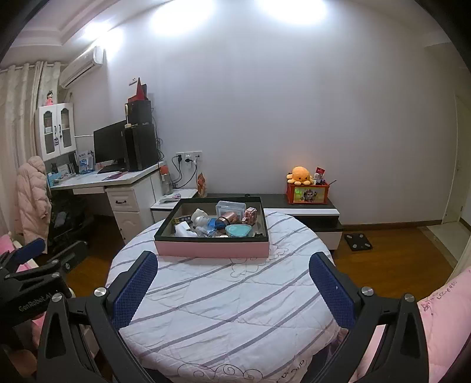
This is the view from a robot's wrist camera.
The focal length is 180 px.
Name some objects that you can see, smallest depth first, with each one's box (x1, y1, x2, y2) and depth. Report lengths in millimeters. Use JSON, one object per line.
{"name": "pink and black box", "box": [154, 197, 270, 258], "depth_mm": 416}
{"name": "clear plastic container", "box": [216, 201, 246, 222], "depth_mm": 541}
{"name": "orange octopus plush toy", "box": [286, 166, 315, 186], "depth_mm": 1281}
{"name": "black computer tower", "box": [122, 124, 159, 171], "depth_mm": 1285}
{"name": "red storage box", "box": [286, 183, 330, 204], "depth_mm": 1304}
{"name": "black bathroom scale", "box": [344, 233, 373, 251], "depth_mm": 1402}
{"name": "black computer monitor", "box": [93, 120, 127, 163], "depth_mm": 1416}

